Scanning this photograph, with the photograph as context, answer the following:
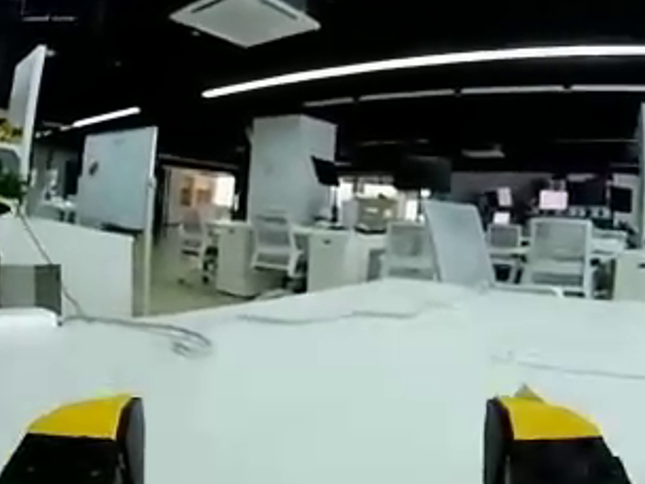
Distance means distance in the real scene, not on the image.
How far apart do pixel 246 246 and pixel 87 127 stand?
2.42m

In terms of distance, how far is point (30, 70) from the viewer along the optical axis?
2.83 metres

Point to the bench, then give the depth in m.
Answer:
(337,385), 0.449 m

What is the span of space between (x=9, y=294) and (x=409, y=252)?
314.9cm

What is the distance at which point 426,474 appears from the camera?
0.28m

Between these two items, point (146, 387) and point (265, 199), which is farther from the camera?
point (265, 199)

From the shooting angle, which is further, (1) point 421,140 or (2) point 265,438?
(1) point 421,140

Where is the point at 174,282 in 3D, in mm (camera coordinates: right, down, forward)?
(-1677, 477, 4871)

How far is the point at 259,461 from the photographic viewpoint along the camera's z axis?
0.930 ft

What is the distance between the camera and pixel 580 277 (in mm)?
2671

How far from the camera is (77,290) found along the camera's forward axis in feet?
6.05

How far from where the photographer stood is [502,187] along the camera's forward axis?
5101mm

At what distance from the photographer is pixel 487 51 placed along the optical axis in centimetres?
359.2

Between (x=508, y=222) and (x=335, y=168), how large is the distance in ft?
7.27

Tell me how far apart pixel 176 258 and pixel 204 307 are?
118.9 centimetres

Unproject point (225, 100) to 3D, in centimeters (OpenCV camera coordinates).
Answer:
(-113.0, -163.1, 489.1)

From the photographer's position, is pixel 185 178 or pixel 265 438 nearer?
pixel 265 438

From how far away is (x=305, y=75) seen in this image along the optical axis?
4.45 m
